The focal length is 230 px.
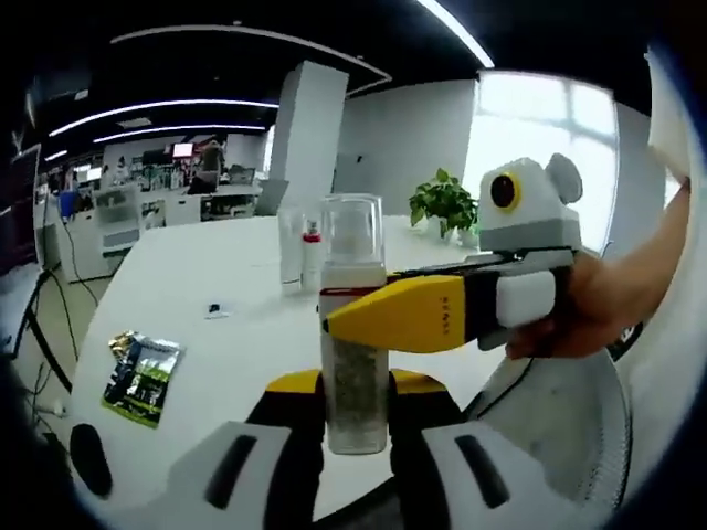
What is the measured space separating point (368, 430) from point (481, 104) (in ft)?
10.003

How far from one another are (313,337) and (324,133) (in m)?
3.000

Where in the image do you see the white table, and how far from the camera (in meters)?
(211, 287), 0.448 meters

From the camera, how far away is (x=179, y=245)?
63.6cm

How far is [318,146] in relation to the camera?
2.739 m

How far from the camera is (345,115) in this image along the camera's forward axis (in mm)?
3555

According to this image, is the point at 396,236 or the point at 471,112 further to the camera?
the point at 471,112

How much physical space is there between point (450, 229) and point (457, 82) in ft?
8.122

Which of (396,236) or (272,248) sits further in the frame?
(396,236)

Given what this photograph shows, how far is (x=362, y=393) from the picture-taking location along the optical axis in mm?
88

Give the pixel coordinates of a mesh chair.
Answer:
(573, 442)

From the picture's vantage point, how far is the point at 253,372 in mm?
275

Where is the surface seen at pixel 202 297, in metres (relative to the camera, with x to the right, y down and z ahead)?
(-0.325, 0.068, 0.409)

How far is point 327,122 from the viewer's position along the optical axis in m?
2.650

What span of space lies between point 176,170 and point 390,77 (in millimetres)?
3311

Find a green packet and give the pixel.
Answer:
(138, 363)

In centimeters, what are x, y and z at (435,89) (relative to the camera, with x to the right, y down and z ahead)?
(102.1, -228.8, 228.0)

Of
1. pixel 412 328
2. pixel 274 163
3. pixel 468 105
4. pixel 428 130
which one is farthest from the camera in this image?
pixel 274 163

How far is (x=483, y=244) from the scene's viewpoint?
0.520 feet

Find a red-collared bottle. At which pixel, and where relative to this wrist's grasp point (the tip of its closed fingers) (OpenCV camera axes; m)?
[312,254], offset (-0.088, -0.072, 0.336)

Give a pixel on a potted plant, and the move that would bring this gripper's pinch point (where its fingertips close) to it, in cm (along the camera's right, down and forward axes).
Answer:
(442, 204), offset (39.9, -33.3, 89.0)

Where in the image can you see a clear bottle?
(356, 396)

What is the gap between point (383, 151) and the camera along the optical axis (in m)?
3.060
